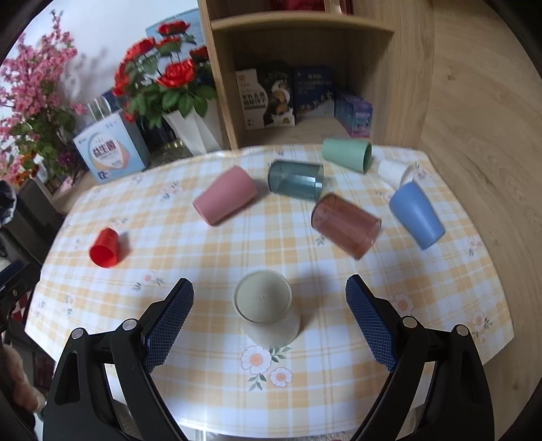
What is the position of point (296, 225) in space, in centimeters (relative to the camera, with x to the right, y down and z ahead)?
(5.0, -0.1, 35.9)

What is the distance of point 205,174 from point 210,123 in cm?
13.7

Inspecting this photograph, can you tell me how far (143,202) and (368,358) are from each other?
0.562 m

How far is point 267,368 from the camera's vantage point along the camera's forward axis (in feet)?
0.712

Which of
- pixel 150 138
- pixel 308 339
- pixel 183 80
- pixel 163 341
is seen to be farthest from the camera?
pixel 150 138

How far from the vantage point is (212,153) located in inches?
21.36

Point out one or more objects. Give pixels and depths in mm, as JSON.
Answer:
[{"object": "brown translucent cup", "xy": [346, 226], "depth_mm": 276}, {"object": "blue cup", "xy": [417, 214], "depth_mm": 283}, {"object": "checked tablecloth", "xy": [271, 237], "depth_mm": 348}, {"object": "mint cup", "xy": [347, 154], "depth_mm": 413}, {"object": "pink cup", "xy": [225, 200], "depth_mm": 357}, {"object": "small white cup", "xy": [395, 173], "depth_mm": 362}]

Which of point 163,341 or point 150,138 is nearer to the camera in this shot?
point 163,341

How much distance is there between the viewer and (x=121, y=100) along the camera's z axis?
51.9cm

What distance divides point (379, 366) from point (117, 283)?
45.2cm

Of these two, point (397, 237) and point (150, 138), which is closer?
point (397, 237)

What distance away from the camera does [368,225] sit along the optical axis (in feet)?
0.849

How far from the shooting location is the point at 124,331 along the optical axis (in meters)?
0.061

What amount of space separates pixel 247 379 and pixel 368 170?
1.554ft

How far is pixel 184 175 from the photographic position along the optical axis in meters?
0.509

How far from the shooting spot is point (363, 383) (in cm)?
18.4

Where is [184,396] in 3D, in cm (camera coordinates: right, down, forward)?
(-11.1, 22.7, 19.2)

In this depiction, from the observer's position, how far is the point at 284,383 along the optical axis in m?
0.202
